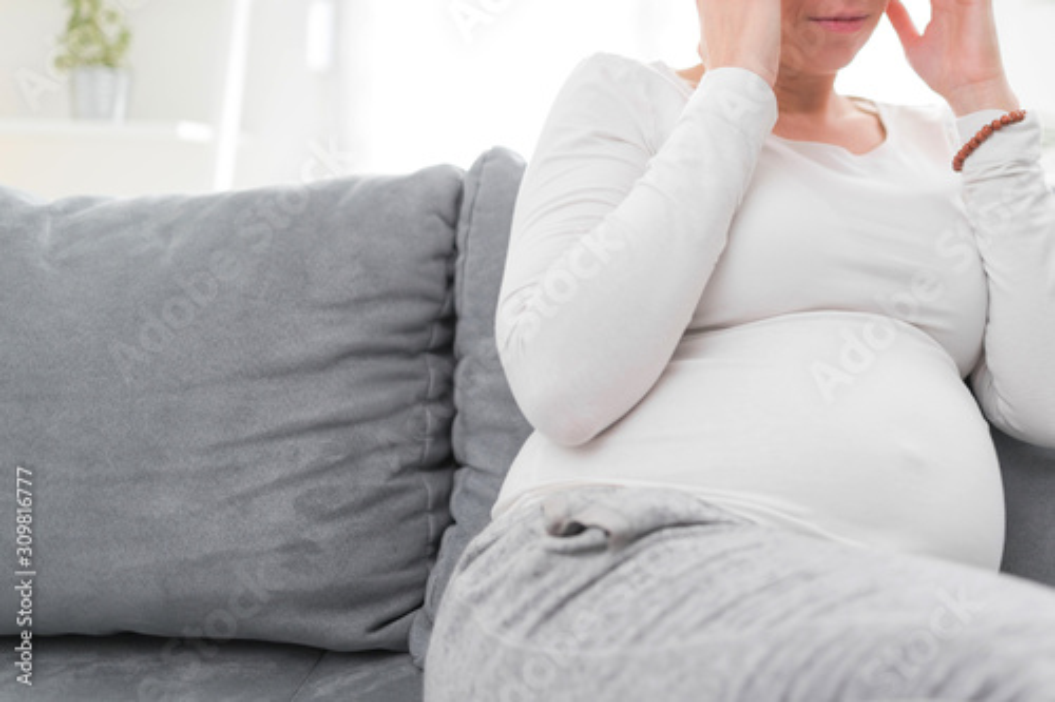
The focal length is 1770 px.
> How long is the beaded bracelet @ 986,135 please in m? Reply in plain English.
The length of the beaded bracelet @ 986,135 is about 0.06 meters.
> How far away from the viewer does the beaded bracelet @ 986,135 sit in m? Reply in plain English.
From the viewpoint of this photo, the beaded bracelet @ 986,135 is 1.27 meters away.
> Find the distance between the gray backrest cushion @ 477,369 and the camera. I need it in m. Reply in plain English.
Seen from the camera, the gray backrest cushion @ 477,369 lies at a depth of 1.41 meters.
